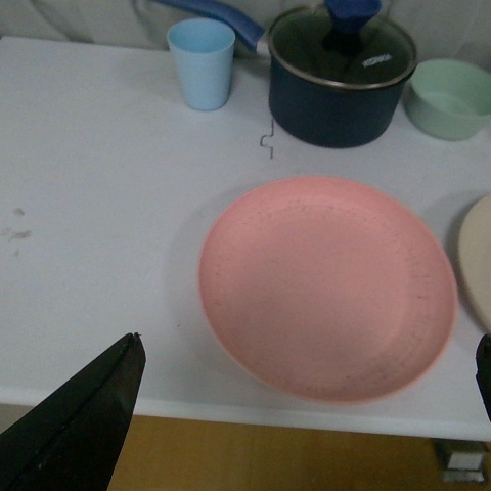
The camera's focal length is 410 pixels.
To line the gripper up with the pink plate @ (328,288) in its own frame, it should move 5 centimeters to the right and 15 centimeters down.
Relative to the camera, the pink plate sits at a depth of 38 centimeters.
